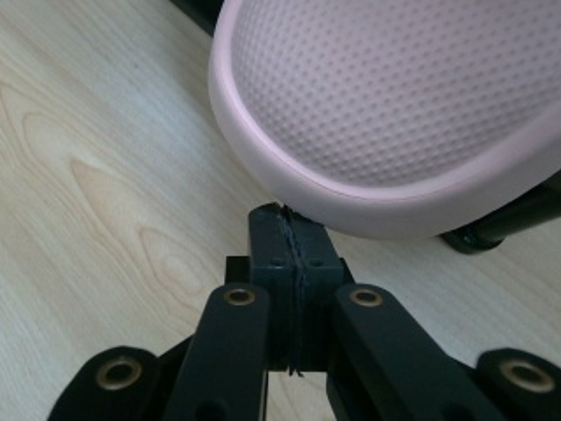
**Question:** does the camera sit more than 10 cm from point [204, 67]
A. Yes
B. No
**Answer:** A

